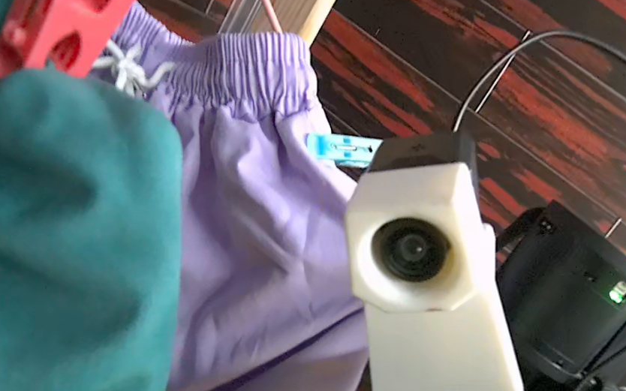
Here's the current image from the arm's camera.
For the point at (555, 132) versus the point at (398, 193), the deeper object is the point at (555, 132).
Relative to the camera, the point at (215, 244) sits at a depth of 0.293 m.
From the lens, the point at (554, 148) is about 0.626 m away.
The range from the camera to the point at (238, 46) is 0.285 m.
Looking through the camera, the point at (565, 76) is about 0.619 m away.
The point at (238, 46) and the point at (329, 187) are 0.086 m apart.
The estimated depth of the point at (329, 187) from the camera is 0.270 m.
